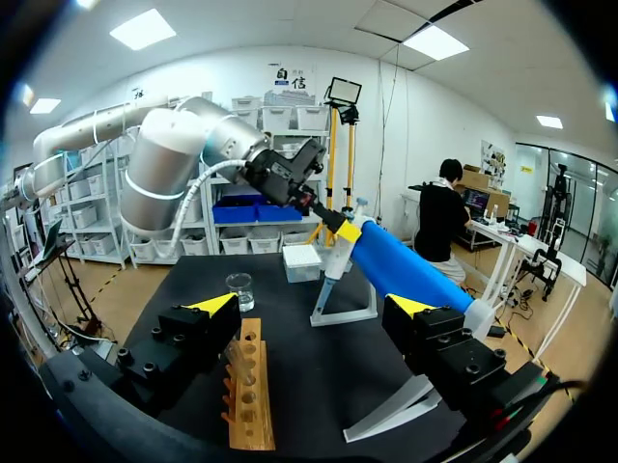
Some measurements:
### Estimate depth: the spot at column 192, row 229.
208.0 cm

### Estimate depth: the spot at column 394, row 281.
21.3 cm

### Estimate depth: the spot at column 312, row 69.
194.4 cm

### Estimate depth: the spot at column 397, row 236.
289.3 cm

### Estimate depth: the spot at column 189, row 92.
173.6 cm

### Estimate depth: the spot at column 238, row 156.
26.6 cm

